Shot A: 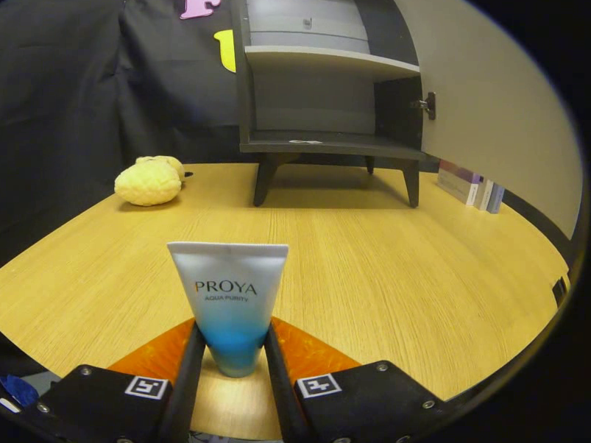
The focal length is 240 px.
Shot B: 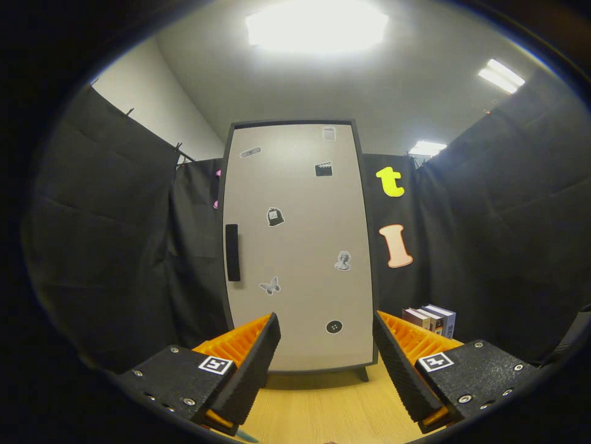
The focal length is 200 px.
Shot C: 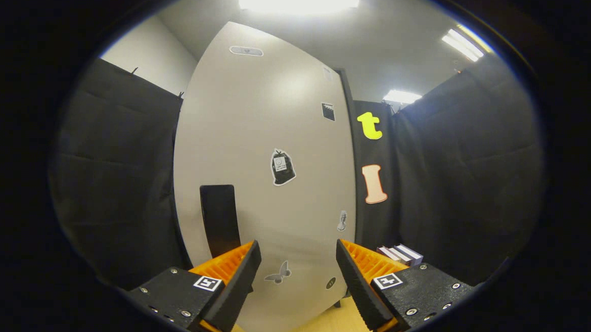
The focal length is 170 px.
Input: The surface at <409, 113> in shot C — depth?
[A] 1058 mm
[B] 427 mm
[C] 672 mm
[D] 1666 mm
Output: A
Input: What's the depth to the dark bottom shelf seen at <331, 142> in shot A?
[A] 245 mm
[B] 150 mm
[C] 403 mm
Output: C
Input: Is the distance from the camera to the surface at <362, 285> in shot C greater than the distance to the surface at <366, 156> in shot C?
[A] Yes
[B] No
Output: B
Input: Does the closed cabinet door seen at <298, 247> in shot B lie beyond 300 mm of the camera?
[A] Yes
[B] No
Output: A
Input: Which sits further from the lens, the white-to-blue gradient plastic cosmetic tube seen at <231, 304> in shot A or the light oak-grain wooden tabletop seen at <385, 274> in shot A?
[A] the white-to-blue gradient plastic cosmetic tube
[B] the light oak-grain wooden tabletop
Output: B
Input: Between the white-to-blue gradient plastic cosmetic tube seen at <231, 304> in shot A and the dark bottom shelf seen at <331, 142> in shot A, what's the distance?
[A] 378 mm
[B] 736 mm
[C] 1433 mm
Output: A
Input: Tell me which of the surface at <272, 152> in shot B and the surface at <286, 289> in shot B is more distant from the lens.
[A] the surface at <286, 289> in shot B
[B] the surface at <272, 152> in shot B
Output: B
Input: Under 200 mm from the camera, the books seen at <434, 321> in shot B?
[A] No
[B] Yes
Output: A
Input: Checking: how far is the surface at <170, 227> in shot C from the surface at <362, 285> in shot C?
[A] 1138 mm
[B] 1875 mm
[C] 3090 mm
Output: A
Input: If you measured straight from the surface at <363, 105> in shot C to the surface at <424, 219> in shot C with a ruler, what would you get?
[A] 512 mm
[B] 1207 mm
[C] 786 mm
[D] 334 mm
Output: B
